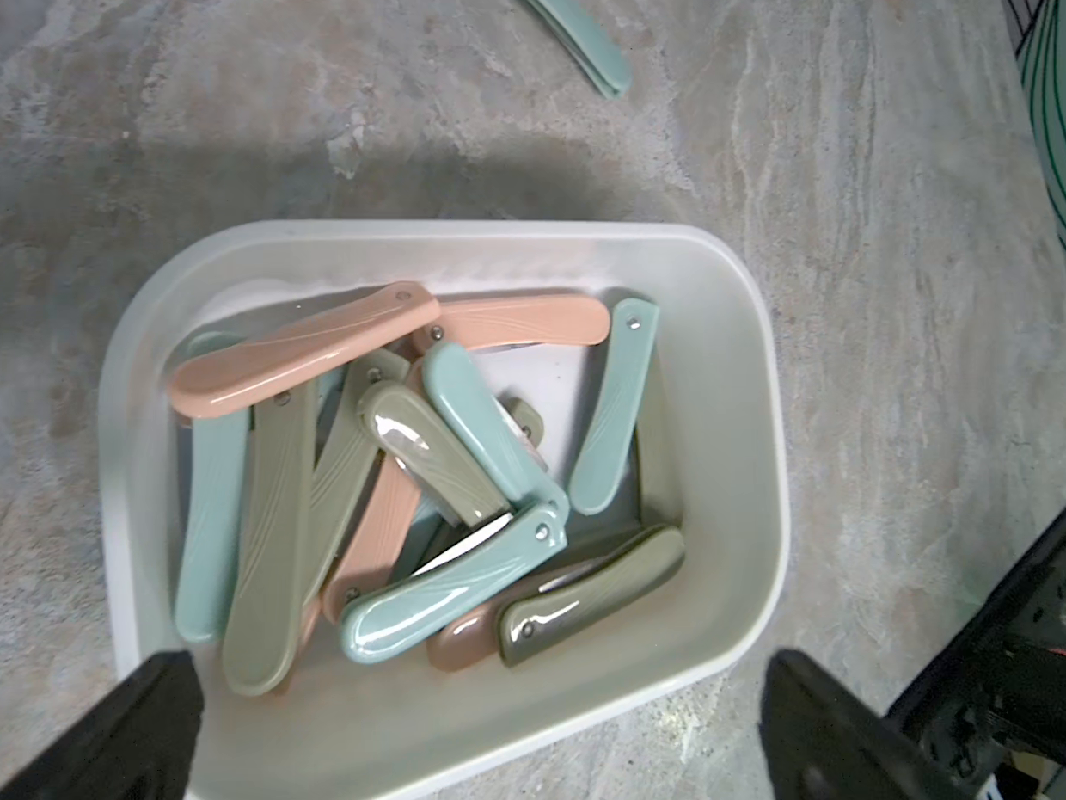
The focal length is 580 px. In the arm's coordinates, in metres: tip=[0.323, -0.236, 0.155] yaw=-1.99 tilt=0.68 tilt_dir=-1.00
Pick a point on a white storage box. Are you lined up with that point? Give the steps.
White storage box: at (308, 760)
Spot straight below the gripper: (332, 529)
Error right in the image ≈ -0.011 m
Error up in the image ≈ -0.062 m
Image right, in the arm's axes = (cos(yaw), sin(yaw)) = (cos(-1.99), sin(-1.99)) = (-0.407, -0.913)
Image up, in the arm's axes = (-sin(yaw), cos(yaw)) = (0.913, -0.407)
Move = error right × image right + error up × image up = -0.011 × (-0.407, -0.913) + (-0.062) × (0.913, -0.407) = (-0.052, 0.035) m
New position = tip + move = (0.323, -0.236) + (-0.052, 0.035) = (0.271, -0.201) m
Distance to move = √((-0.052)² + 0.035²) = 0.063 m
Lined up (within 0.02 m)? 0.063 ≥ 0.02, so no
